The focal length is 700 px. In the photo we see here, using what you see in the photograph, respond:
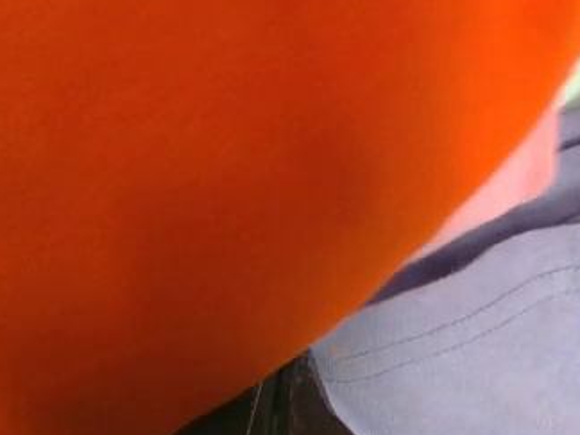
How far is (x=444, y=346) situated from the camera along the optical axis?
0.533 feet

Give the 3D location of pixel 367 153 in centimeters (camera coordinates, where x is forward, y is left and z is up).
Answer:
(12.1, -1.4, 1.1)

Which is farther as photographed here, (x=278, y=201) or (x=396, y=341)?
(x=396, y=341)

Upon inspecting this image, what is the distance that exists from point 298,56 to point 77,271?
53mm

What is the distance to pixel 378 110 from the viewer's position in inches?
4.69

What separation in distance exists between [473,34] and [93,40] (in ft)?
0.207

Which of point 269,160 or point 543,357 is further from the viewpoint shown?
point 543,357

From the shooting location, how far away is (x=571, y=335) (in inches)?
6.83

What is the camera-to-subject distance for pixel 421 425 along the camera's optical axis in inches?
6.63

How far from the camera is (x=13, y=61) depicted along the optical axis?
11.5cm

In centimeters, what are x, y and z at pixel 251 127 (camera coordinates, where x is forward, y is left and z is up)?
(11.9, 0.6, 1.5)

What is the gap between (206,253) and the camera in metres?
0.123

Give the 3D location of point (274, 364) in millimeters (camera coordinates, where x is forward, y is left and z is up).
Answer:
(128, 3, -27)

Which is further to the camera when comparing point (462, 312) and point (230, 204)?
point (462, 312)

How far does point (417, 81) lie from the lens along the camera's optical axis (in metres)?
0.119

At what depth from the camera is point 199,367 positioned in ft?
0.415

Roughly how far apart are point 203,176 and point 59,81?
0.028 m

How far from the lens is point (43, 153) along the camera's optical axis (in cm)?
11.8

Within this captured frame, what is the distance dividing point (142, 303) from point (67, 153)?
29 mm

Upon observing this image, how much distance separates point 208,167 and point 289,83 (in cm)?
2.0
